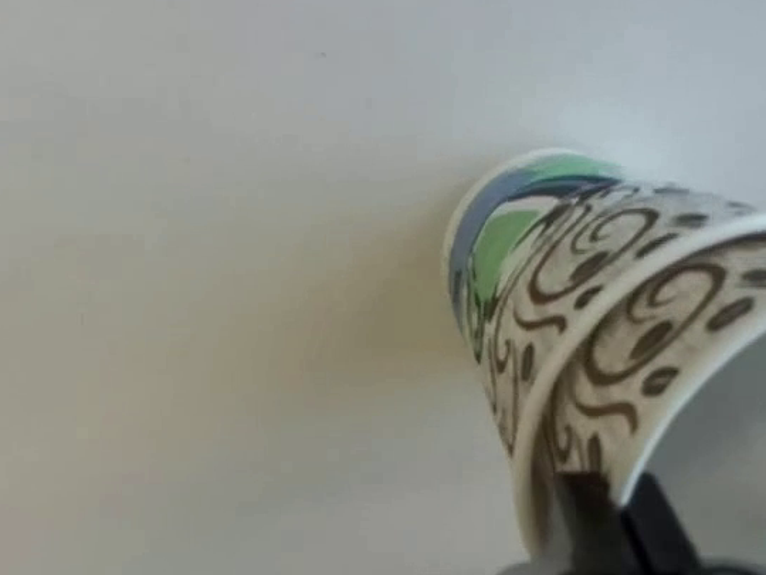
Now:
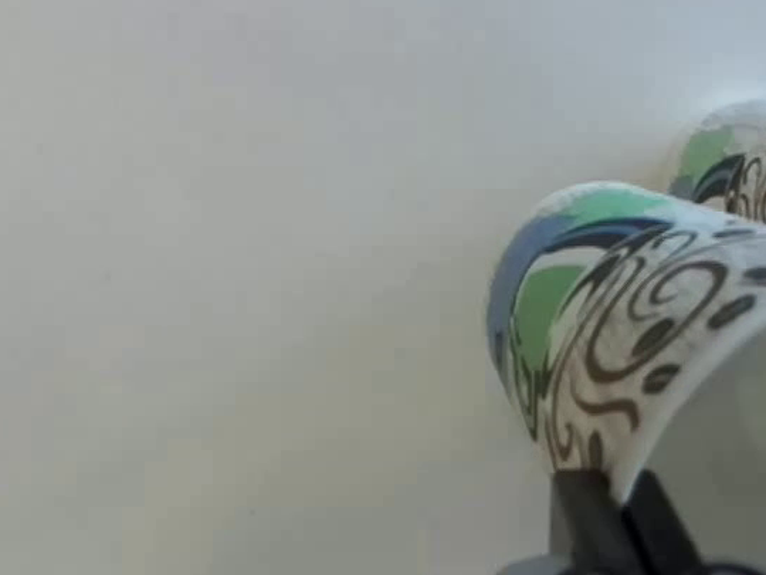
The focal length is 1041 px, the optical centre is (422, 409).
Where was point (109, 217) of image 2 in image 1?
out of view
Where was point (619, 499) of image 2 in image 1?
on the gripper
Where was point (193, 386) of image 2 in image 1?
out of view
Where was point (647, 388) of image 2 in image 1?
moved
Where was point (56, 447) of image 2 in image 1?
out of view
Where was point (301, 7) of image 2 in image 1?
out of view
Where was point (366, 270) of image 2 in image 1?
out of view
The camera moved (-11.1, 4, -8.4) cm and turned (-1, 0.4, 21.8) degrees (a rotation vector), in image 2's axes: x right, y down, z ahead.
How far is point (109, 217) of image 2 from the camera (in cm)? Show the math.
In image 1: out of view, so can't triangulate
Estimated depth ≈ 33.5 cm
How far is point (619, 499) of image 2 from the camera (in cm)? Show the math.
In image 1: it moves with the camera, so can't triangulate
Estimated depth ≈ 15.5 cm
